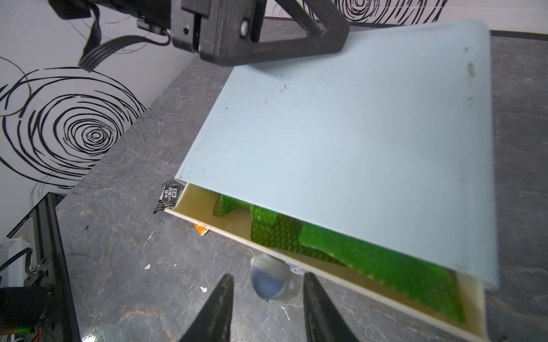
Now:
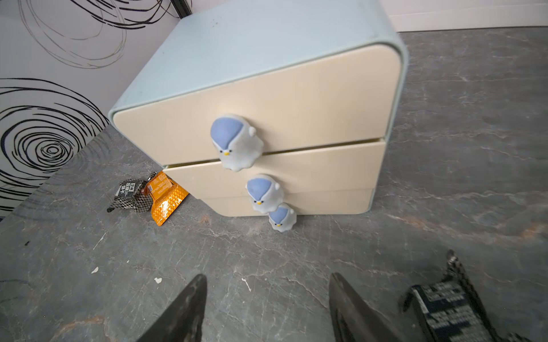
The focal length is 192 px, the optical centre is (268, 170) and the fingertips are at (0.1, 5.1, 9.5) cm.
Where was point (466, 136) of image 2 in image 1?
[543, 196]
